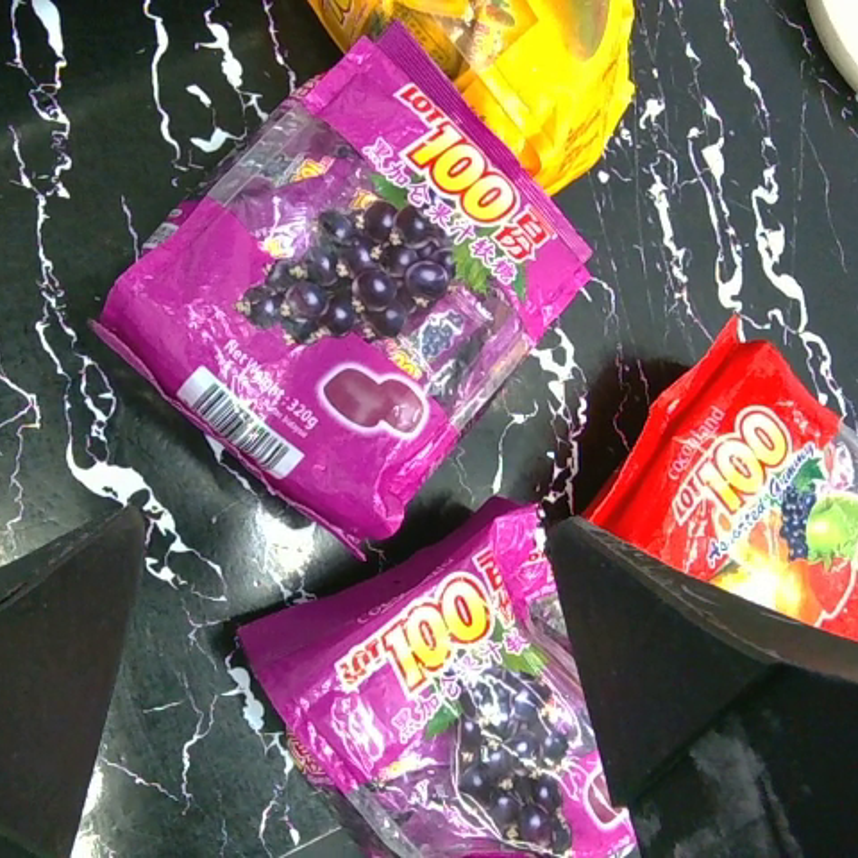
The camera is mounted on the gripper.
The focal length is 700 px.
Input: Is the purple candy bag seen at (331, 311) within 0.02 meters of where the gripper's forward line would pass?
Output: no
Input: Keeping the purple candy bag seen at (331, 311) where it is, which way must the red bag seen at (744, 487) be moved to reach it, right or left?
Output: left
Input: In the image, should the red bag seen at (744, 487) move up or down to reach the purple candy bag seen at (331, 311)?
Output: up
